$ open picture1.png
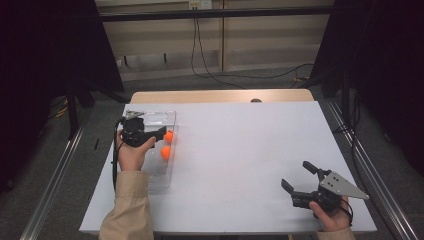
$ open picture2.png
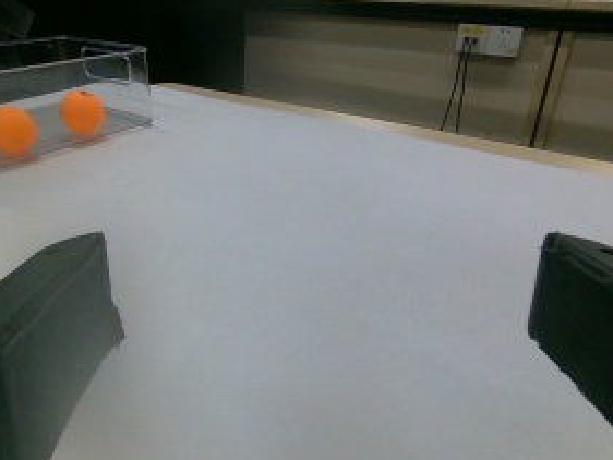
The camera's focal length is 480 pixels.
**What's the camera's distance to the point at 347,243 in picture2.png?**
289 mm

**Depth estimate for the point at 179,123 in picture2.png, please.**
495 mm

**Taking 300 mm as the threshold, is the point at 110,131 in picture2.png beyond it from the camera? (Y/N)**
Y

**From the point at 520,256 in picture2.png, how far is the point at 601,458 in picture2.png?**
132 mm

